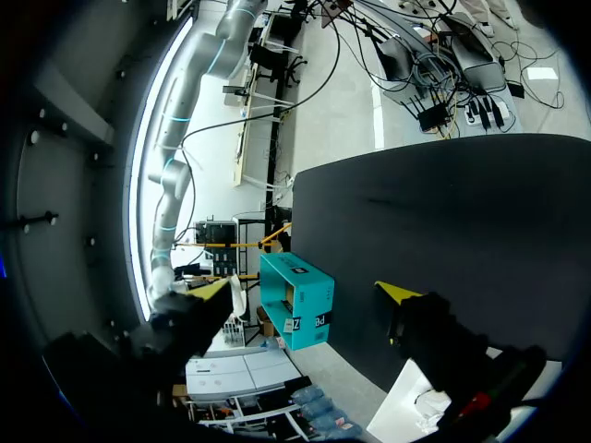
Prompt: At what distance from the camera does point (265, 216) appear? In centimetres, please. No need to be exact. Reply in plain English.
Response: The z-distance from the camera to point (265, 216) is 346 cm.

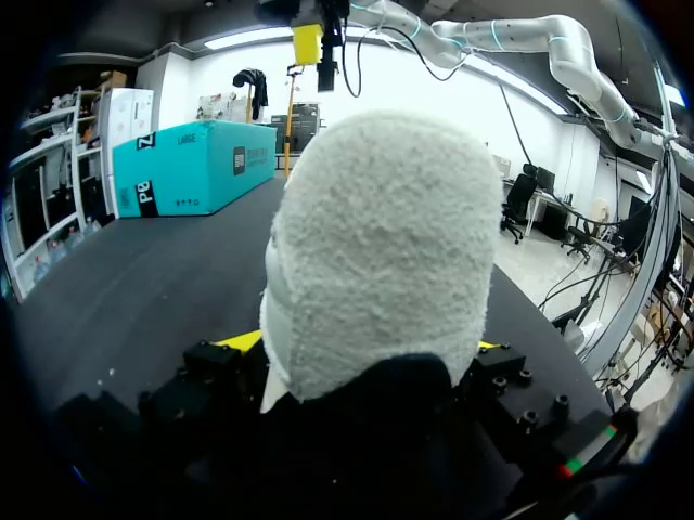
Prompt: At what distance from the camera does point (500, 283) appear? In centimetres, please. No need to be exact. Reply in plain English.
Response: The z-distance from the camera to point (500, 283) is 21 cm.

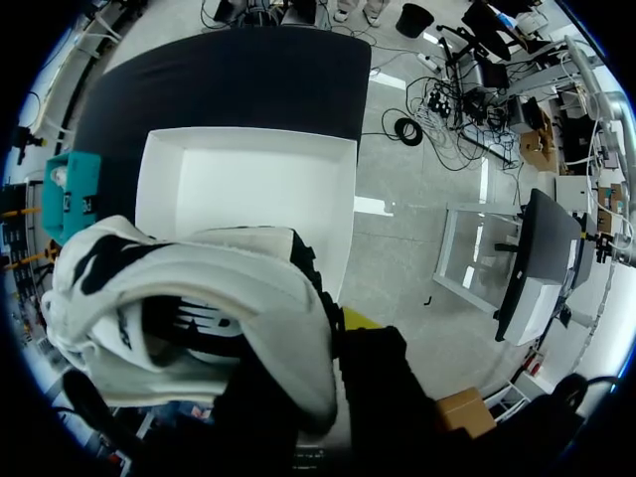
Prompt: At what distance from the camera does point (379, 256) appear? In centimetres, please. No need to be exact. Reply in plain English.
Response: The z-distance from the camera to point (379, 256) is 129 cm.

